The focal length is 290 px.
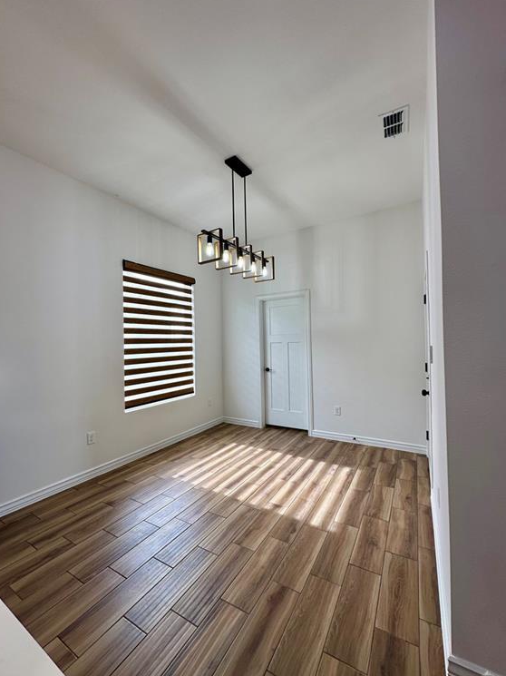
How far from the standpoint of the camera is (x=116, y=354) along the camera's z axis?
126 inches

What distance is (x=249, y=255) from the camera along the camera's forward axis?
2.84m

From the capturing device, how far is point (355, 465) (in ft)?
10.1

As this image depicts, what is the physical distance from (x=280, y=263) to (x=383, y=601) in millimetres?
3778

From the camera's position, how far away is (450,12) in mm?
1111

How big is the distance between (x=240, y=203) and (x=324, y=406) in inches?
110

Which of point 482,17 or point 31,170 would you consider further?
point 31,170

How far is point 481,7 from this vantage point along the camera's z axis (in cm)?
108

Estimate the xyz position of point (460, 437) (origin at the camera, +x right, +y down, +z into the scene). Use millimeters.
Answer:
(766, 369, 1073)

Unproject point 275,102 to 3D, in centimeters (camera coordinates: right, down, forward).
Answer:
(15, -159, 199)

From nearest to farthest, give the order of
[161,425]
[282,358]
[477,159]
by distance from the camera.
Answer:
[477,159], [161,425], [282,358]

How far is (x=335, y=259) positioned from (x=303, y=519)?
122 inches

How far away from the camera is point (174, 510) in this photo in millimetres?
2297

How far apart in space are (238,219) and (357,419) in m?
3.04

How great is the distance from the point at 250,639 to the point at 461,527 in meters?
1.03

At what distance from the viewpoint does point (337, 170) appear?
2776mm

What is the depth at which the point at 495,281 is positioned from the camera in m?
1.05

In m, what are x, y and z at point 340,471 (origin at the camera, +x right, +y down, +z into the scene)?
(0.89, 1.36, 2.95)

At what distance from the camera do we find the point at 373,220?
145 inches

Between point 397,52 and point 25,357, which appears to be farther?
point 25,357

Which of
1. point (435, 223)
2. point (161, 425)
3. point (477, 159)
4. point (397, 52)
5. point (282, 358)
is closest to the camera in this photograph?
point (477, 159)

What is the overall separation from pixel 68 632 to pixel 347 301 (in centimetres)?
375

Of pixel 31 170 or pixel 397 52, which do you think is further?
pixel 31 170
